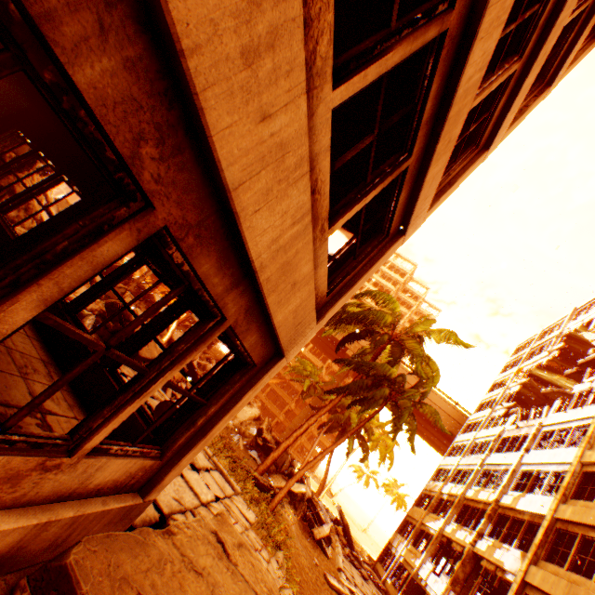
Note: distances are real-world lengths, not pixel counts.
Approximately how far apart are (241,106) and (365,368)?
12.5 m

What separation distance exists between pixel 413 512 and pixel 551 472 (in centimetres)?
1712

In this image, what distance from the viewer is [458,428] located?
36.0 m

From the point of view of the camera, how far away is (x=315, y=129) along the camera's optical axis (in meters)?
2.14

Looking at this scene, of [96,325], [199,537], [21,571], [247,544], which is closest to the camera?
[21,571]

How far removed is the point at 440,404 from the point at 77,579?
1650 inches

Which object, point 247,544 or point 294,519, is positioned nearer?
point 247,544

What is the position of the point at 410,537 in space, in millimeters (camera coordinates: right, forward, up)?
(9534, 25109, -20284)

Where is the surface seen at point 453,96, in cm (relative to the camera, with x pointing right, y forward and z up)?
(172, 328, 222)

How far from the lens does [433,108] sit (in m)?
3.37

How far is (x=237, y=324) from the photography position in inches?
117

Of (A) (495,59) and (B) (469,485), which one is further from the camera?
(B) (469,485)

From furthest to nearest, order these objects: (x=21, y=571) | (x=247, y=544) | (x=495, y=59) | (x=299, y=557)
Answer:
1. (x=299, y=557)
2. (x=495, y=59)
3. (x=247, y=544)
4. (x=21, y=571)

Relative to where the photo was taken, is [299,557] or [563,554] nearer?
[299,557]

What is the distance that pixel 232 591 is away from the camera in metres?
3.38

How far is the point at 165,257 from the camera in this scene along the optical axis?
75.9 inches

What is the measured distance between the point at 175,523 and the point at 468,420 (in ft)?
125

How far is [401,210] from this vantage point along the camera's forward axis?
4688mm

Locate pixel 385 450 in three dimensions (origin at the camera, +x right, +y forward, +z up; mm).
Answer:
(11849, 40125, -20627)

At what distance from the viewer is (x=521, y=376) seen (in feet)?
96.2

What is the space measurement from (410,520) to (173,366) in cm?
3490

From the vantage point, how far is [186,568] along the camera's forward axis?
10.0 ft

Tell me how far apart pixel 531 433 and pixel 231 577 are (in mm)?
23505
